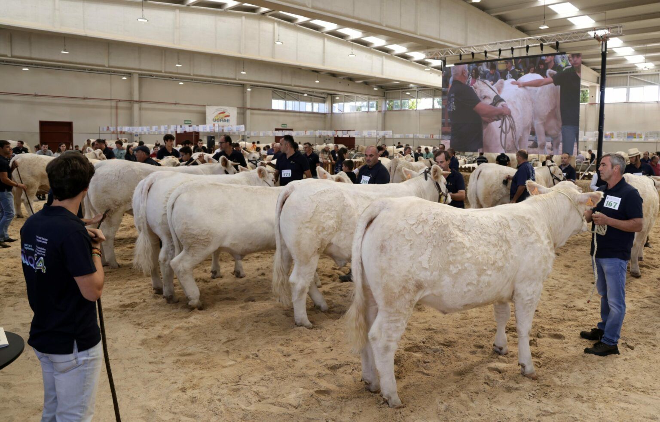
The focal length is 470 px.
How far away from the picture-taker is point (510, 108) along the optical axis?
14.1m

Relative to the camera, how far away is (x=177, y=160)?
11.1 meters

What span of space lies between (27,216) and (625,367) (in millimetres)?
13247

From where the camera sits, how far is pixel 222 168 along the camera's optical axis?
870cm

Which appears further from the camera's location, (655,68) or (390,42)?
(655,68)

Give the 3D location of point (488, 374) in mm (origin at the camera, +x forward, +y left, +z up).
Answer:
(4082, -1373, -1413)

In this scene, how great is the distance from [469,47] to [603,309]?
480 inches

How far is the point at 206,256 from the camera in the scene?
17.7ft

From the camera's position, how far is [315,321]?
17.6 ft

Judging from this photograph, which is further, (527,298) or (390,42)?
(390,42)

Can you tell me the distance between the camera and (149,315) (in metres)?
5.48

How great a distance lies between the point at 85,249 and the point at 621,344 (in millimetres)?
4932

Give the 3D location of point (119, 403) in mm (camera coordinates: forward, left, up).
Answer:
(3586, 1603, -1464)

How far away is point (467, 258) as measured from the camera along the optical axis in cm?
352

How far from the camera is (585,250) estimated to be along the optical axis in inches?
355

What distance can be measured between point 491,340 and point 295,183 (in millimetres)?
2622

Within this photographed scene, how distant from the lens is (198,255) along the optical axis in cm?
537

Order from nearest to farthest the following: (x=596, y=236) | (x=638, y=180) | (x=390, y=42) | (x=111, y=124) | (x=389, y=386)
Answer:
1. (x=389, y=386)
2. (x=596, y=236)
3. (x=638, y=180)
4. (x=390, y=42)
5. (x=111, y=124)

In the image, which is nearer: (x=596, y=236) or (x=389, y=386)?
(x=389, y=386)

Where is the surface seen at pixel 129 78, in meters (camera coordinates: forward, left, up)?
(28.83, 12.28, 8.13)

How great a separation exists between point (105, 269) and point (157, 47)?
553 inches

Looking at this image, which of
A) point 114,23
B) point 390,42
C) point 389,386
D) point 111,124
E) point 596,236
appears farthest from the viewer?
point 111,124

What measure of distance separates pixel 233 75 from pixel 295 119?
11478 millimetres
